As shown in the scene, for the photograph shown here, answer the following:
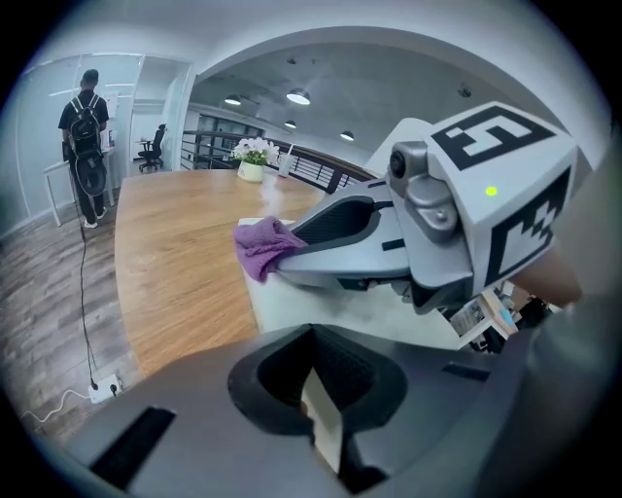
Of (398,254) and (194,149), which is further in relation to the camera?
(194,149)

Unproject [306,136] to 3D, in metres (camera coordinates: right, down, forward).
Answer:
(-0.061, -4.312, 4.698)

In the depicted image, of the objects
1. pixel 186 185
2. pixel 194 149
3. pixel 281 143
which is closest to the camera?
pixel 186 185

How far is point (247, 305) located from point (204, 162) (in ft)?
12.209

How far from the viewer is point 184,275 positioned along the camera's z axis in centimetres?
15.8

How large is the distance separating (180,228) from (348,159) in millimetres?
5871

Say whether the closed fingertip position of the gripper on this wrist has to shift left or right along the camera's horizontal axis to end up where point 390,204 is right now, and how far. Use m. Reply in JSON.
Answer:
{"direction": "right", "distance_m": 0.060}

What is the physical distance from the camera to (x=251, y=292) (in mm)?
176

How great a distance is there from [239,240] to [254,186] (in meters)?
0.503

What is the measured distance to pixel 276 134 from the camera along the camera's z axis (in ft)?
16.382

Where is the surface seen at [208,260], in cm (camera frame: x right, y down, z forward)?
(-14.9, 1.4, 19.4)

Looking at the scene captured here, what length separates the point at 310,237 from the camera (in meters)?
0.143

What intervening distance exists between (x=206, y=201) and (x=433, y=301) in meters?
0.469

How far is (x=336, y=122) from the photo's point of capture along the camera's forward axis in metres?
3.725

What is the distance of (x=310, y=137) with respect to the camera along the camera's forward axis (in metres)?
4.659

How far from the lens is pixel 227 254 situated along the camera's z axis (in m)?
0.216

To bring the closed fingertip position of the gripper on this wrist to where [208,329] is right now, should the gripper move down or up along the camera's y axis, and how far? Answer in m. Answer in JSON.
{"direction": "down", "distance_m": 0.027}

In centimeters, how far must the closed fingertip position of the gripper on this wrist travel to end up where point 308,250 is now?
5.5

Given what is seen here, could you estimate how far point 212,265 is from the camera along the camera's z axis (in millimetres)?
190

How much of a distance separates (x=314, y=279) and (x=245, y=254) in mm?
69

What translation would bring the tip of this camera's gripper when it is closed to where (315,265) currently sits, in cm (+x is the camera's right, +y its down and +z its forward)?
(-0.2, -4.2, 0.3)

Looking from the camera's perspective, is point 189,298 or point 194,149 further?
point 194,149

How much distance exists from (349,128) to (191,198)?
5.315m

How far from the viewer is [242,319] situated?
146mm

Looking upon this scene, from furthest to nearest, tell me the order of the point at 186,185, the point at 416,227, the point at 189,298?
the point at 186,185
the point at 189,298
the point at 416,227

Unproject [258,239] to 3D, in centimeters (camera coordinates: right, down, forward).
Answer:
(-4.5, -1.0, 12.7)
